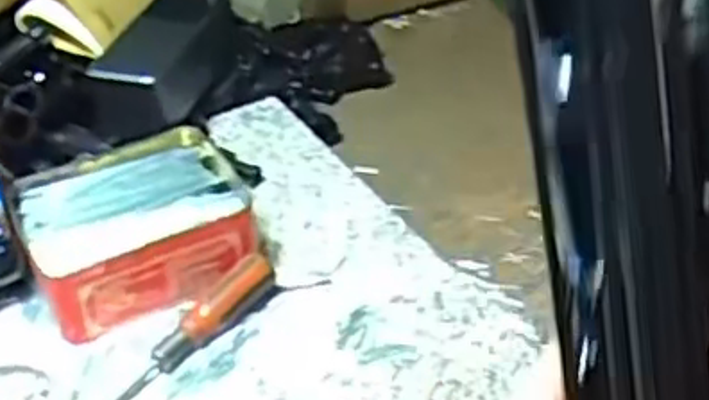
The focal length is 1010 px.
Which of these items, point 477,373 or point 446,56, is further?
point 446,56

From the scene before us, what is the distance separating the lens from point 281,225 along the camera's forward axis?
621mm

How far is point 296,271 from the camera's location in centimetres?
58.4

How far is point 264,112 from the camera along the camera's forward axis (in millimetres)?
730

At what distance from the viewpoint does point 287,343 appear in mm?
531

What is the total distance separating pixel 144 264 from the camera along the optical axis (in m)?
0.546

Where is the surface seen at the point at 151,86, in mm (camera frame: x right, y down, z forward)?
(-132, -73, 652)

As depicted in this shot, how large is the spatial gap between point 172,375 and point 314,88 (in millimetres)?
308

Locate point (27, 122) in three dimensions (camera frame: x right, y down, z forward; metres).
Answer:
(-0.208, -0.049, 0.639)

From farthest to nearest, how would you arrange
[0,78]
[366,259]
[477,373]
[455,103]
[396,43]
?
[396,43] > [455,103] > [0,78] > [366,259] > [477,373]

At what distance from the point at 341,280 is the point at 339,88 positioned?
0.237m

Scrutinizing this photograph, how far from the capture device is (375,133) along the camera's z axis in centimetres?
71.7

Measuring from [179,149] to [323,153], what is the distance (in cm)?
9.9

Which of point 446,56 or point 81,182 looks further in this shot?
point 446,56

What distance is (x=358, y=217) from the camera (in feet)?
2.027

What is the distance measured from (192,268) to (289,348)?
73 mm

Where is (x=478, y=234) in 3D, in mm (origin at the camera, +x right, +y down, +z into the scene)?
(78, 21, 638)

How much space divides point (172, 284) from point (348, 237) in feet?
0.363

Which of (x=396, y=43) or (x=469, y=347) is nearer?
(x=469, y=347)

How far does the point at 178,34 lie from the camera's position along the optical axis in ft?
2.339

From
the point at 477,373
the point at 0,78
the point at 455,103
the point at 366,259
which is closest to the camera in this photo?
the point at 477,373

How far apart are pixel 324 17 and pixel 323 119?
6.72 inches

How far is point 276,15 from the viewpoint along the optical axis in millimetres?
806
